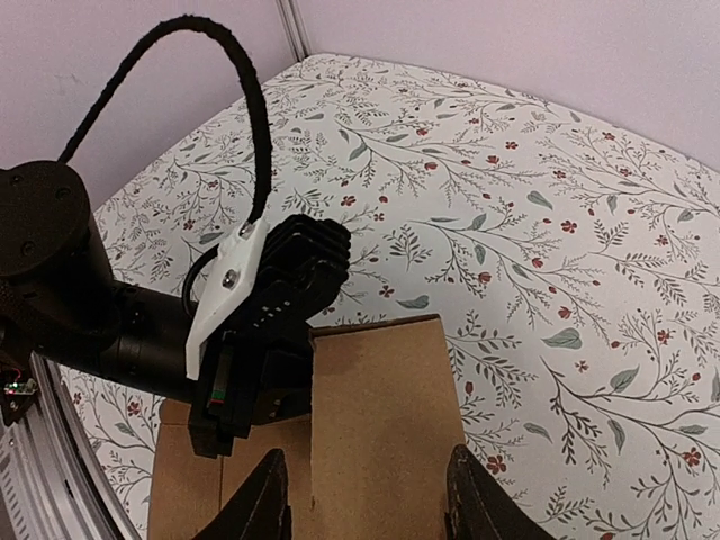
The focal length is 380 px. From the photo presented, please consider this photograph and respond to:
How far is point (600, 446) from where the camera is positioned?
0.723ft

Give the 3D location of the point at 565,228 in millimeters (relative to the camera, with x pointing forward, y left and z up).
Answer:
(341, -201, 38)

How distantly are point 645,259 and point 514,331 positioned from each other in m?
0.162

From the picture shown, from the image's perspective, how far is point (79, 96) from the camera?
467mm

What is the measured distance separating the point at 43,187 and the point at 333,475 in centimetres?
15.8

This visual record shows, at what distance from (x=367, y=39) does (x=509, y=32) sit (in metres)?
0.288

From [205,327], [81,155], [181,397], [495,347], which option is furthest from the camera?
[81,155]

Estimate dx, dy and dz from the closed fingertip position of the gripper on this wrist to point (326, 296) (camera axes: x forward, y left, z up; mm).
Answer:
(36, 13, 43)

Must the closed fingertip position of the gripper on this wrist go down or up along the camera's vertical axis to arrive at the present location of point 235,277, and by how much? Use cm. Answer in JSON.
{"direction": "up", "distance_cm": 4.9}

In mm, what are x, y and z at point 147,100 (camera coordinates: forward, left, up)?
(569, 382, 299)

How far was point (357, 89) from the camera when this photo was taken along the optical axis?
1.916 ft

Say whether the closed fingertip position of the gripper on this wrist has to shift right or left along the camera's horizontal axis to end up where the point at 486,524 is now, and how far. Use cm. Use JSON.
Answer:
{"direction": "right", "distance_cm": 2.3}

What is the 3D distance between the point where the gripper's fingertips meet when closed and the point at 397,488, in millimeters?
36

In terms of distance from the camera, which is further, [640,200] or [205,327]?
[640,200]

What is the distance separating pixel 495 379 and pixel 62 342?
0.927 ft

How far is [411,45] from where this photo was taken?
583mm

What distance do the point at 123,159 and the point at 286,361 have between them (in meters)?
0.611

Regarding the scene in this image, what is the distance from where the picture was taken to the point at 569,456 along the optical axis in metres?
0.222

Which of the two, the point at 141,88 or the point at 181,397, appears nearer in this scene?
the point at 181,397

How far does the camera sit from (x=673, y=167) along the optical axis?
1.192 ft

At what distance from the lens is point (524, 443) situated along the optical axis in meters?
0.237

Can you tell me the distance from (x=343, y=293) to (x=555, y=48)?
1.423 ft

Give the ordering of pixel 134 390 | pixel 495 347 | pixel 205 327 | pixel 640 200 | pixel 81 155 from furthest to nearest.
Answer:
pixel 81 155
pixel 640 200
pixel 134 390
pixel 495 347
pixel 205 327

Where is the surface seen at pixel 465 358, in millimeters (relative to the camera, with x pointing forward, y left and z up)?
(287, -81, -71)

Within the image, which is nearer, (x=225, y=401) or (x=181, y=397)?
(x=225, y=401)

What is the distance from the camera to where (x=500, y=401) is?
0.260 m

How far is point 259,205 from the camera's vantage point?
146mm
